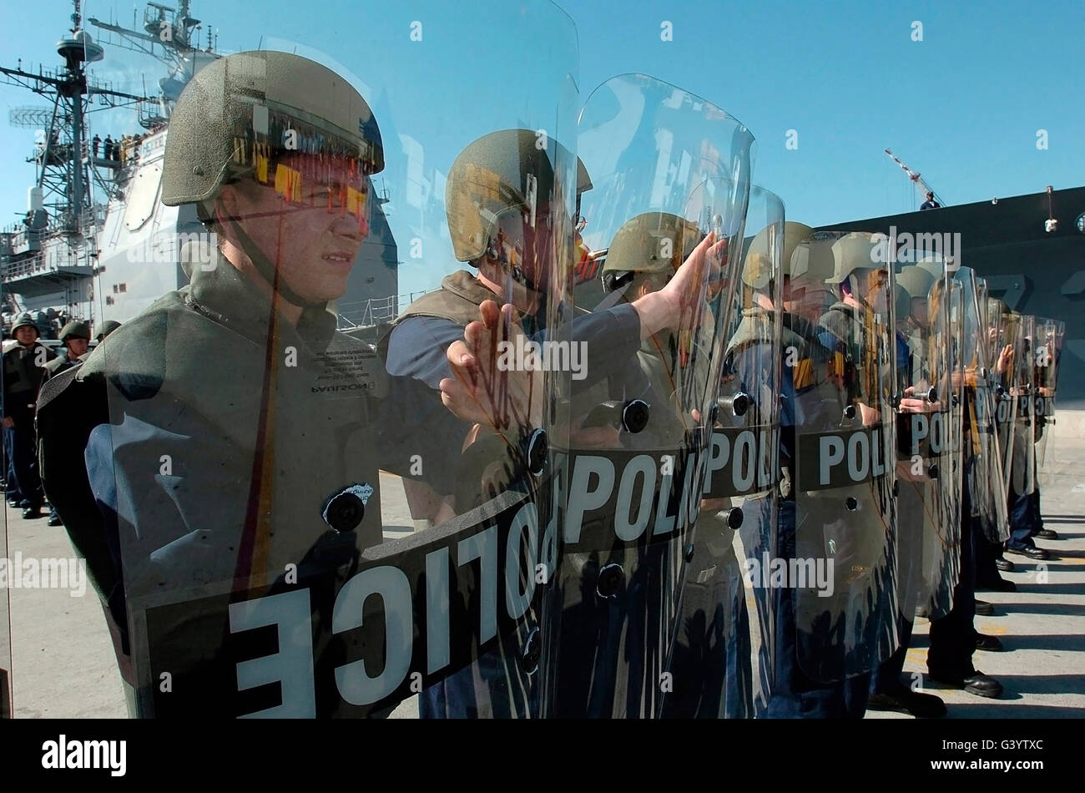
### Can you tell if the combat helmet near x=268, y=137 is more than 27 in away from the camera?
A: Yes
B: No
A

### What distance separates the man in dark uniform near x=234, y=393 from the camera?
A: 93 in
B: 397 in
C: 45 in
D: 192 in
C

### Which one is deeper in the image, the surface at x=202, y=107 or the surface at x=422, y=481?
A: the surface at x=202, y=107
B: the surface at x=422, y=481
B

